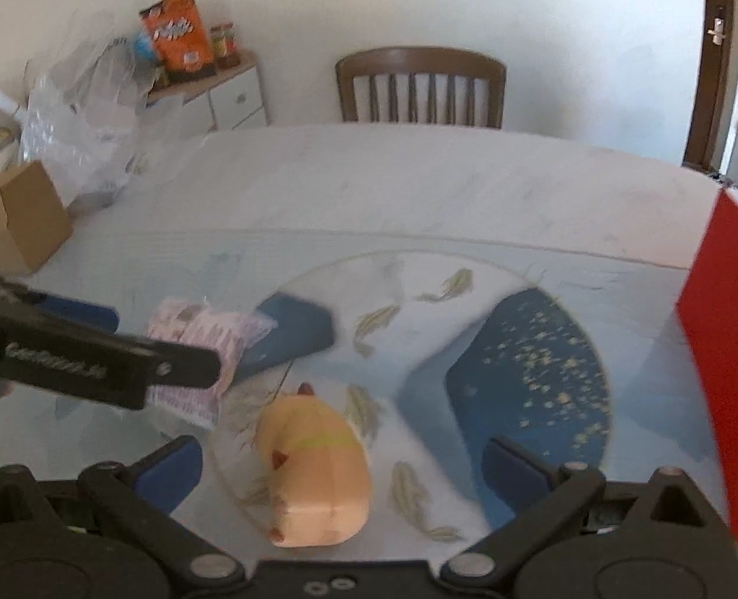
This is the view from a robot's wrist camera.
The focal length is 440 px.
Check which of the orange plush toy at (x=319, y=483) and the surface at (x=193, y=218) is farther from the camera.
surface at (x=193, y=218)
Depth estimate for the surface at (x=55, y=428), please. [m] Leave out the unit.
0.230
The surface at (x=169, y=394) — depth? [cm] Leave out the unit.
20.4
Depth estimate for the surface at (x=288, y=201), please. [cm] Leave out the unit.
43.3
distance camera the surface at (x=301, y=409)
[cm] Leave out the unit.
18.7
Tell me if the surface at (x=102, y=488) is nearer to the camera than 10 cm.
Yes
